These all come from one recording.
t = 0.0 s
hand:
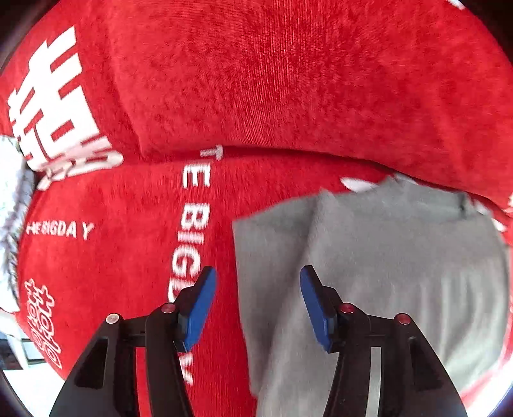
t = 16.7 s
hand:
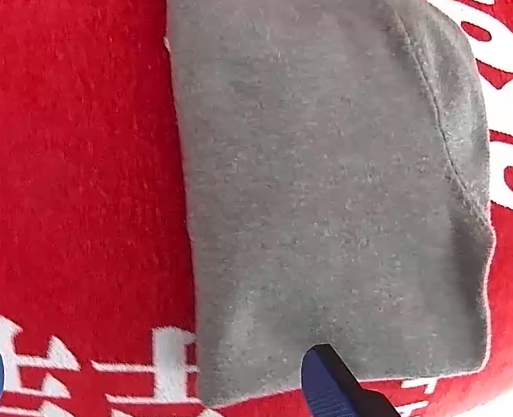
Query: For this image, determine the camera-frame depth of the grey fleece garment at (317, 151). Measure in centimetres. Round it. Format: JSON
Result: {"value_cm": 21}
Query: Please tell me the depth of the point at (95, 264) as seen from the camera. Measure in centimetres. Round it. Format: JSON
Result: {"value_cm": 23}
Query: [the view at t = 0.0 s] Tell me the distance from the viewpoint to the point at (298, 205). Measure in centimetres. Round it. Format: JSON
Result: {"value_cm": 19}
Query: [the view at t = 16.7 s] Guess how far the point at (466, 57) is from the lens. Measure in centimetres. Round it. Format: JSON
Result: {"value_cm": 26}
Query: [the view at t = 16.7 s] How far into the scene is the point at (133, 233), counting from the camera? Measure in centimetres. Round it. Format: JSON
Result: {"value_cm": 23}
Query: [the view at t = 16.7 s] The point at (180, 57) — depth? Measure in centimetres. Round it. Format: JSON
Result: {"value_cm": 21}
